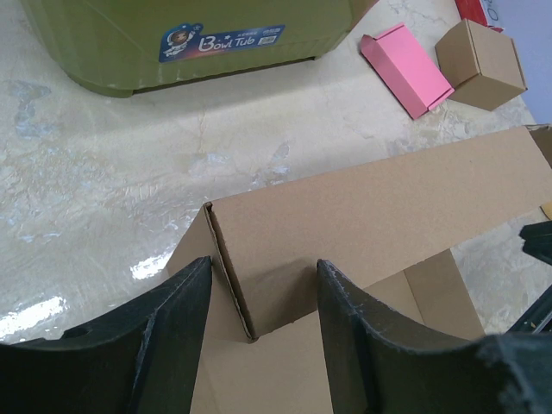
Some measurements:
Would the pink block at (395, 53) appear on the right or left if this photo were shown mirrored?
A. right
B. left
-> B
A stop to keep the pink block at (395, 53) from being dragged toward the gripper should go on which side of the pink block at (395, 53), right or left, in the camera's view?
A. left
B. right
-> A
